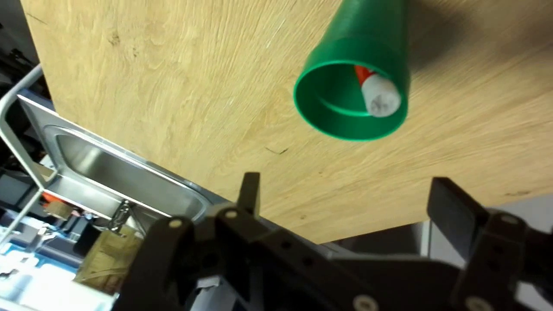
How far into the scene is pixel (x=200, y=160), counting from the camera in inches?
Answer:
23.3
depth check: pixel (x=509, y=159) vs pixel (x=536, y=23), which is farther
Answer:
pixel (x=509, y=159)
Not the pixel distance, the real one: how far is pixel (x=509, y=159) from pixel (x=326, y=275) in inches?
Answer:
14.7
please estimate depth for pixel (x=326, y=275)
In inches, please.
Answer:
3.1
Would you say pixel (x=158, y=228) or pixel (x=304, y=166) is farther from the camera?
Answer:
pixel (x=304, y=166)
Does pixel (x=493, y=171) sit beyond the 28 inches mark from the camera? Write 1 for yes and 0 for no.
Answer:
0
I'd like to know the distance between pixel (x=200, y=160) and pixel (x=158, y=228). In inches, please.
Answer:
19.6
